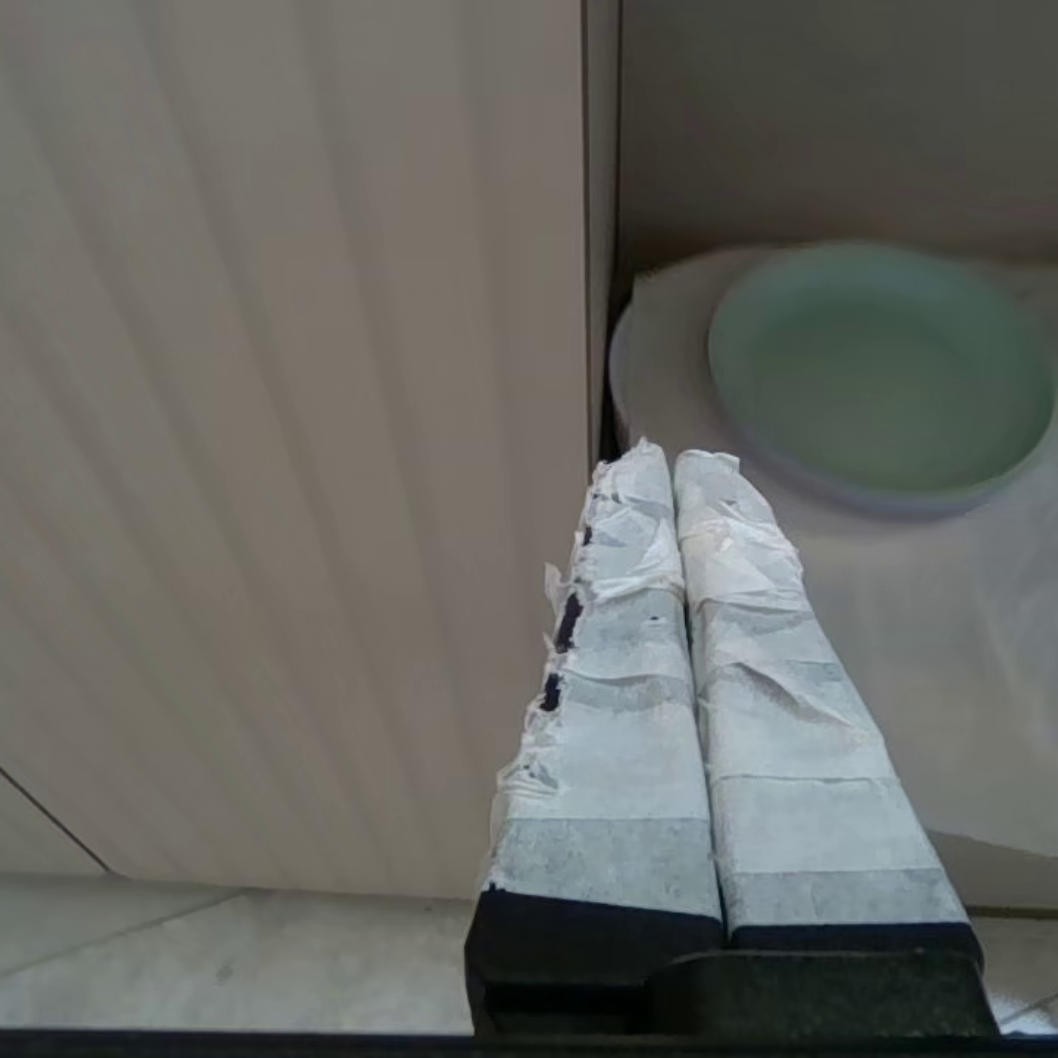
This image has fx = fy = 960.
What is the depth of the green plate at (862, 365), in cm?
52.8
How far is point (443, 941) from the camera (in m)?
0.804
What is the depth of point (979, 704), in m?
0.509
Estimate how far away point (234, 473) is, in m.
0.390
